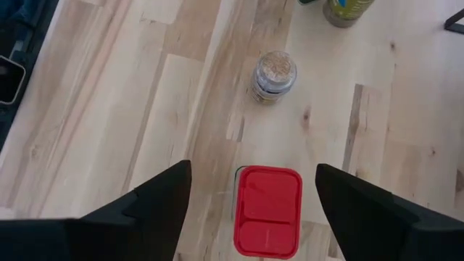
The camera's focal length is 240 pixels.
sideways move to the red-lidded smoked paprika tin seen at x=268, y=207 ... 1.6 cm right.
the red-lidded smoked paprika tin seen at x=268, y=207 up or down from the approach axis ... Down.
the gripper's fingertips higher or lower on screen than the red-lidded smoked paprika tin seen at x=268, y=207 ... Higher.
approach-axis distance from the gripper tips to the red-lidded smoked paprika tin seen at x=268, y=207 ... 4.6 cm.
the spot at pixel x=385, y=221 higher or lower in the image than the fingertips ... Lower.
